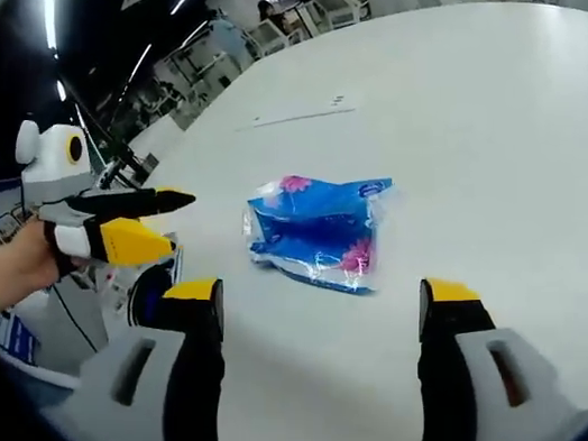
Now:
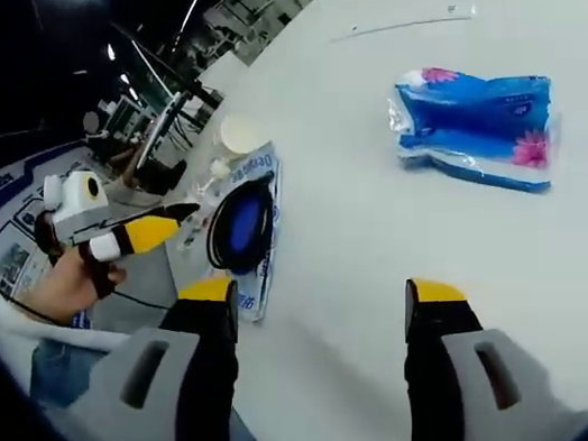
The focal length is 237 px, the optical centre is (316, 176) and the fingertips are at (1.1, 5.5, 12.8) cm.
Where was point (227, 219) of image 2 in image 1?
[142, 294]
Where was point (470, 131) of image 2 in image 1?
[312, 238]
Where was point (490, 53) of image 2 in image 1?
[355, 150]
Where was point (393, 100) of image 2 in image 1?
[248, 211]
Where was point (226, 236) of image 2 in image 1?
[142, 307]
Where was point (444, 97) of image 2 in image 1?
[283, 214]
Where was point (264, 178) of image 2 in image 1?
[167, 264]
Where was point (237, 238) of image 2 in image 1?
[149, 310]
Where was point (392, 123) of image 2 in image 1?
[245, 233]
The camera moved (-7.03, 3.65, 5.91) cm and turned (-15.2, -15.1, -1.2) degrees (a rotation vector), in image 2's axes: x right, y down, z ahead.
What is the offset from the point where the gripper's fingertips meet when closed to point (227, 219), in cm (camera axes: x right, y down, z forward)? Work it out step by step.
In image 1: (142, 294)
Lens distortion: too large to triangulate
Estimated depth ≈ 28.4 cm
Right of the camera ≈ -11.3 cm
Down from the camera ≈ 5.4 cm
Offset = (right, down, depth) − fingertips = (-11.3, 5.4, 28.4) − (1.1, 5.5, 12.8) = (-12.4, -0.1, 15.6) cm
Between the fingers? no
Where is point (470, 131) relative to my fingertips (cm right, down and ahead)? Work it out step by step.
In image 1: (312, 238)
Lens distortion: too large to triangulate
Estimated depth ≈ 15.2 cm
Right of the camera ≈ 11.9 cm
Down from the camera ≈ -3.5 cm
Offset = (right, down, depth) − fingertips = (11.9, -3.5, 15.2) − (1.1, 5.5, 12.8) = (10.8, -9.0, 2.4) cm
Between the fingers? no
